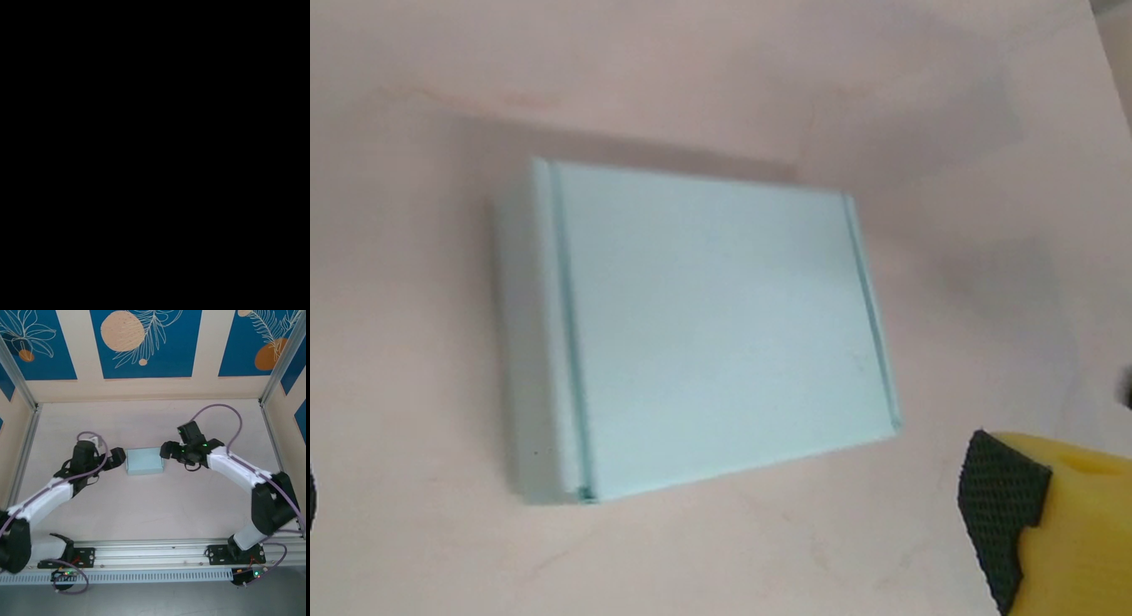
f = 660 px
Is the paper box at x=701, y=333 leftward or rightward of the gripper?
right

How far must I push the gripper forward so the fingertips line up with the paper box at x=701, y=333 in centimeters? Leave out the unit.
11.2

